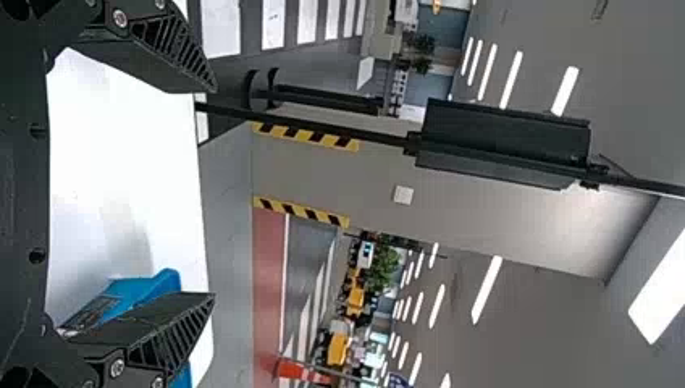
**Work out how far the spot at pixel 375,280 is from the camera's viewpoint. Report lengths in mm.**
9433

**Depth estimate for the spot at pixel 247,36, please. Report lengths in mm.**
2195

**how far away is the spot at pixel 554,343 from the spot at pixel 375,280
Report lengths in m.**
6.67

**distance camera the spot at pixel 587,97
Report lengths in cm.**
328

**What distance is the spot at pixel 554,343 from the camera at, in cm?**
292

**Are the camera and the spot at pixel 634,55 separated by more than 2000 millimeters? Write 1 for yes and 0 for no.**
1

